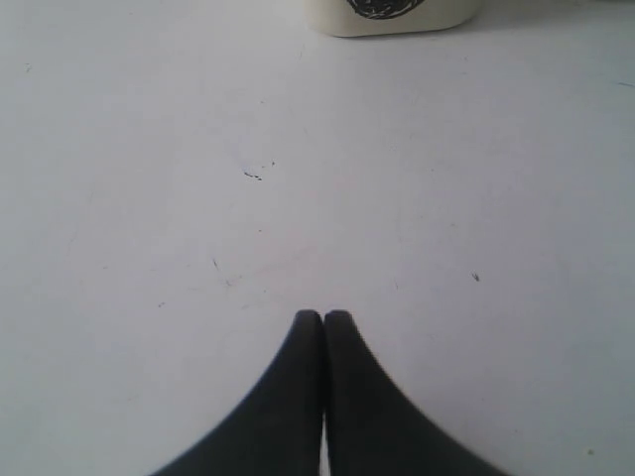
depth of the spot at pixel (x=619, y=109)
0.331 m
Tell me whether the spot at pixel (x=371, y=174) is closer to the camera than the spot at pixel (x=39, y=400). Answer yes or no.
no
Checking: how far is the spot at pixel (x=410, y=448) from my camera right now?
0.065 m
